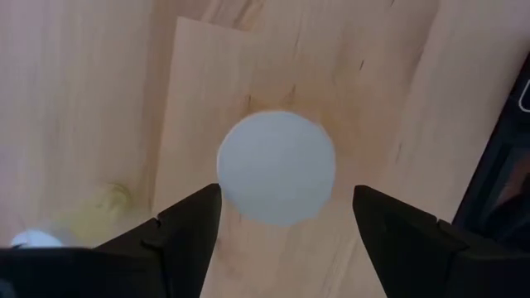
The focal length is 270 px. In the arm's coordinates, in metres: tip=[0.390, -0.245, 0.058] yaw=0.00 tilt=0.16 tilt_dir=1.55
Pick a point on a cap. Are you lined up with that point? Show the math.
Cap: pixel (278, 168)
Spot straight below the gripper: (291, 198)
Offset right in the picture ~ -0.005 m
Offset up in the picture ~ 0.015 m
Picture right, in the arm's axes = (cos(yaw), sin(yaw)) = (cos(0.00), sin(0.00)) = (1.000, 0.000)
Picture up, in the arm's axes = (-sin(yaw), cos(yaw)) = (0.000, 1.000)
Move = offset right * picture right + offset up * picture up = -0.005 * (1.000, 0.000) + 0.015 * (0.000, 1.000) = (-0.005, 0.015) m
Target = tip + move = (0.390, -0.245) + (-0.005, 0.015) = (0.385, -0.230) m
Length of the move = sqrt((-0.005)**2 + 0.015**2) = 0.016 m
Lined up (within 0.02 m)? 0.016 < 0.02, so yes
